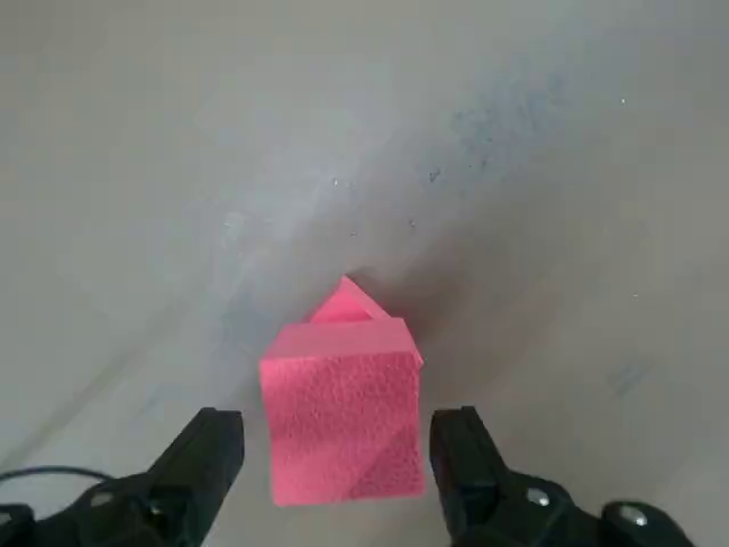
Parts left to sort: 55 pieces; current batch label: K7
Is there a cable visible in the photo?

Yes, a thin dark cable is visible at the lower left.

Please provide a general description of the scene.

A pink, block-shaped object with a textured face rests on a plain greyish surface, with a pointed pink piece showing just behind it. Two black gripper fingers extend into view from the bottom, one on either side of the block. The surface bears some faint marks and small specks.

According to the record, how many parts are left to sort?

55 pieces

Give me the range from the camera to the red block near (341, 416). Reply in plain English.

The distance from the camera to the red block near (341, 416) is 16.6 cm.

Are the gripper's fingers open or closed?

The gripper's fingers are open.

